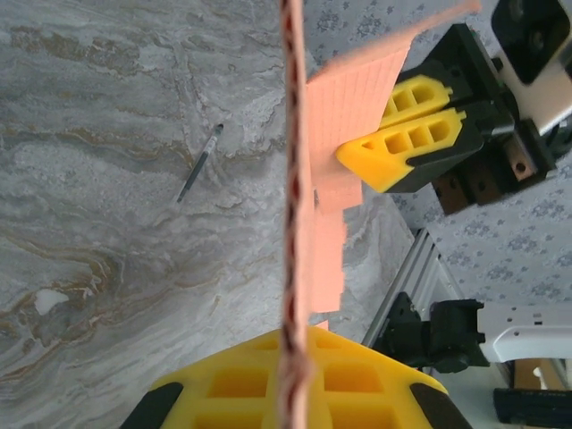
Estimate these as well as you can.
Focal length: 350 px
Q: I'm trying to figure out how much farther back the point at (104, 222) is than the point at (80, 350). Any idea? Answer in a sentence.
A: The range offset of the point at (104, 222) beyond the point at (80, 350) is 4.3 cm.
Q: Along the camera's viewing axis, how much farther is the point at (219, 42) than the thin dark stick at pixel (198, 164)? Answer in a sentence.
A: Along the optical axis, the point at (219, 42) is offset behind the thin dark stick at pixel (198, 164) by 9.6 cm.
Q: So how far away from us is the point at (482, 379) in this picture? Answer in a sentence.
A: Seen from the camera, the point at (482, 379) lies at a depth of 74.4 cm.
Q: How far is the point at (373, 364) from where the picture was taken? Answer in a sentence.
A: The z-distance from the camera to the point at (373, 364) is 6.9 cm.
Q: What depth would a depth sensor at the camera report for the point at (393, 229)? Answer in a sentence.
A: The camera sees the point at (393, 229) at a depth of 68.7 cm.
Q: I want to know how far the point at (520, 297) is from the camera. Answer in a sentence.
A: Seen from the camera, the point at (520, 297) lies at a depth of 75.0 cm.
